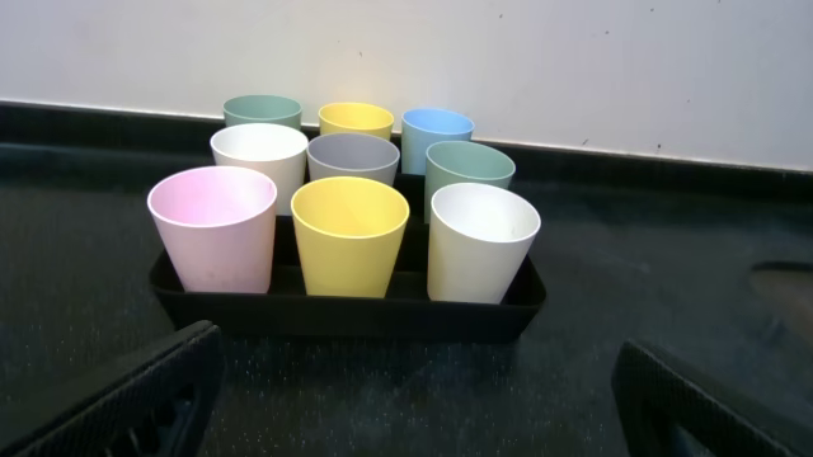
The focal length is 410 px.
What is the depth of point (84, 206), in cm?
37.6
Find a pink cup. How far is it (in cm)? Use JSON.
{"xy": [212, 203], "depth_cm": 28.2}
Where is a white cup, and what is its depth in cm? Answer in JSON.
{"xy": [484, 224], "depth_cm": 30.0}
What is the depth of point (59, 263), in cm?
31.4
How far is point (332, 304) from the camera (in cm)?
25.8
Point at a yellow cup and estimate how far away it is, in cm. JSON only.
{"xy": [351, 210], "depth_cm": 29.2}
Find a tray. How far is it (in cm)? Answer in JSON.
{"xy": [288, 312], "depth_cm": 26.2}
